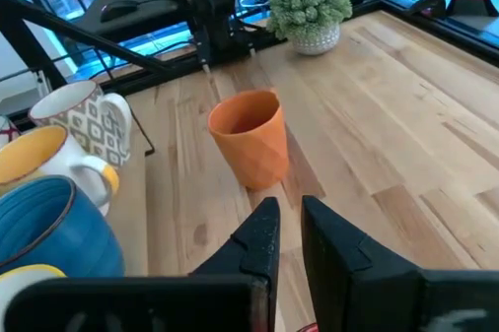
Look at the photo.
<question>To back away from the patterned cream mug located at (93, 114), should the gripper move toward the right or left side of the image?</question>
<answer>right</answer>
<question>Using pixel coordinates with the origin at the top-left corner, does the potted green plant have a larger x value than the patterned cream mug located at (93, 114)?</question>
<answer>yes</answer>
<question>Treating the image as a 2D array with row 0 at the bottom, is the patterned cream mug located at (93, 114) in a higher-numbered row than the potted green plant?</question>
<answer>no</answer>
